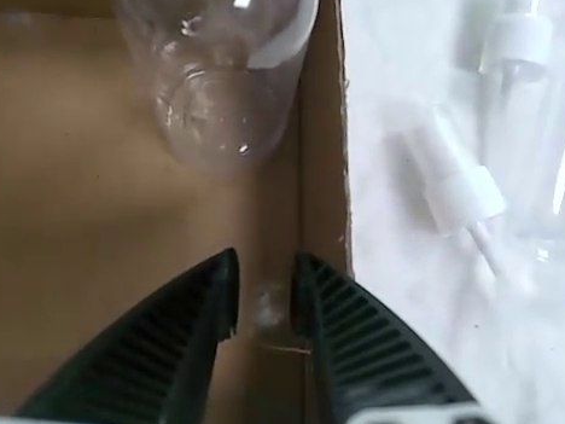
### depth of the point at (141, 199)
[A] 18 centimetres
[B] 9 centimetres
A

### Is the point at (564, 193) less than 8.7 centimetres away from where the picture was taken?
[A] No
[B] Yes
A

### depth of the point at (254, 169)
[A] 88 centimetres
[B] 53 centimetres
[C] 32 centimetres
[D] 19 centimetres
D

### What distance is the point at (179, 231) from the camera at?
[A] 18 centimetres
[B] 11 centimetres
A

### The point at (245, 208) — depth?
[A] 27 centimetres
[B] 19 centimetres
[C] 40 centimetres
B

